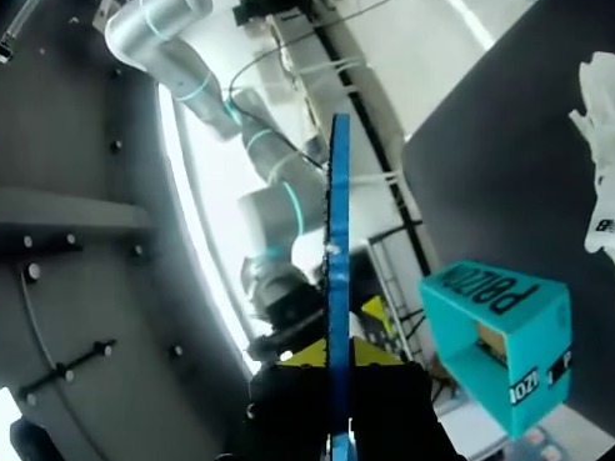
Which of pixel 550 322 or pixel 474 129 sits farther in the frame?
pixel 474 129

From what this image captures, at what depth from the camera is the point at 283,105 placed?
3.13 meters

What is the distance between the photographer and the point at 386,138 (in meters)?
2.83

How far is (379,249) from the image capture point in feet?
10.13

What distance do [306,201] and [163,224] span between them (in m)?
3.10

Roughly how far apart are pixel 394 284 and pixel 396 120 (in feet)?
6.34

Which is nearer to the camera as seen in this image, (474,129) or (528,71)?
(528,71)

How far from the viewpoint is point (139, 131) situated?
9.575ft

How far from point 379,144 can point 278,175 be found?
3.01m

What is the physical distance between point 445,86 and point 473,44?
0.45 metres

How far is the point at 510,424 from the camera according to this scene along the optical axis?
0.30 m

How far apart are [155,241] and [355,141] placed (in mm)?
2782

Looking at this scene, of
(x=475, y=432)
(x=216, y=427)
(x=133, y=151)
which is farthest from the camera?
(x=133, y=151)

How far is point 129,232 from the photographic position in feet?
8.14

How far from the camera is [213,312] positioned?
113.03 inches

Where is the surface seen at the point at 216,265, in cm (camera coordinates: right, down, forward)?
(-116.7, 43.6, 322.4)

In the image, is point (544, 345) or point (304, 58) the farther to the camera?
point (304, 58)

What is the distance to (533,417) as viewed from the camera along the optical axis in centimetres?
25.5

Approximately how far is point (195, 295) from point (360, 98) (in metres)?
3.20

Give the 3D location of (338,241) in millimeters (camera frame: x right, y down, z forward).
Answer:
(10, 4, 85)

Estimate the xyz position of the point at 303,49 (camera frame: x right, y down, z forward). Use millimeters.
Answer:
(-147, -2516, 3055)

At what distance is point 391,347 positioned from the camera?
107.24 inches

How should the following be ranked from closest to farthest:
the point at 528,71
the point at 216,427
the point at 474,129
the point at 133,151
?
the point at 528,71, the point at 474,129, the point at 216,427, the point at 133,151
